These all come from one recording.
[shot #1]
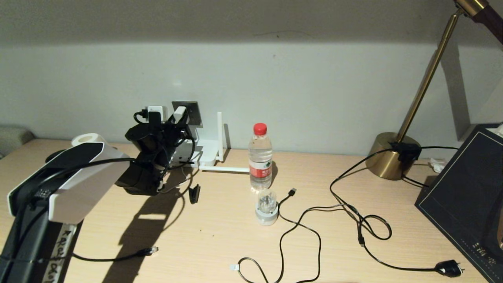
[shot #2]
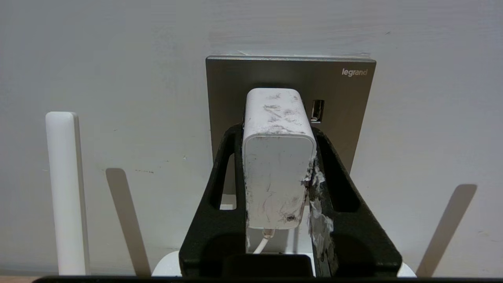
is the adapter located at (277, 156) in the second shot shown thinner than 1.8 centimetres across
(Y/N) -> N
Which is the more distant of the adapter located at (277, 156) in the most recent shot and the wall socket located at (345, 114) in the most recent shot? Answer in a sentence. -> The wall socket sits farther back.
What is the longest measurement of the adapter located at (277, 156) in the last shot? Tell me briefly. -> Looks like 7.0 centimetres.
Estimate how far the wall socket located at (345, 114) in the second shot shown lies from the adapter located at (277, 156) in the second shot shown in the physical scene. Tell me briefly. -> ~6.8 centimetres
